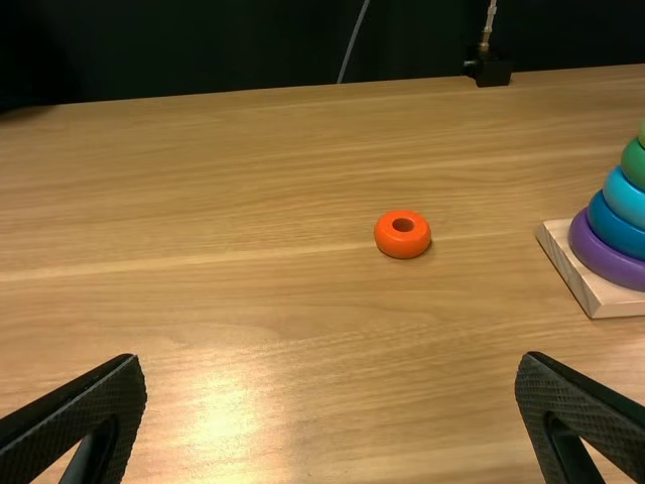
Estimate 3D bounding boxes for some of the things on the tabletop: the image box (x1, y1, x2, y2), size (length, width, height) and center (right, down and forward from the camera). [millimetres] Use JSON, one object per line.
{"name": "orange ring", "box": [374, 210, 431, 259], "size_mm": [39, 38, 20], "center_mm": [60, -2, 304]}

